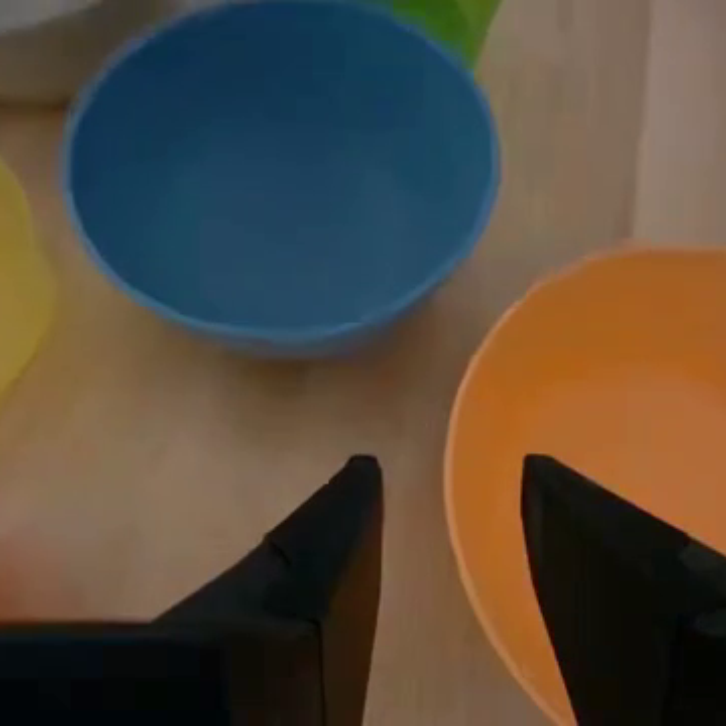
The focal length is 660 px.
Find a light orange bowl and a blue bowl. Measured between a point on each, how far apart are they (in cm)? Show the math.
Light orange bowl: at (682, 370), depth ≈ 26.6 cm
Blue bowl: at (283, 154), depth ≈ 28.6 cm
Gap in the image plane ≈ 19.1 cm
Depth gap = 28.6 - 26.6 = 2.0 cm
Distance = √(gap in the image plane² + depth gap²) = √(19.1² + 2.0²) = 19.2 cm
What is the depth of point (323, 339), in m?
0.210
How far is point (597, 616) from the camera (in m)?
0.076
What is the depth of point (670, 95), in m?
0.357
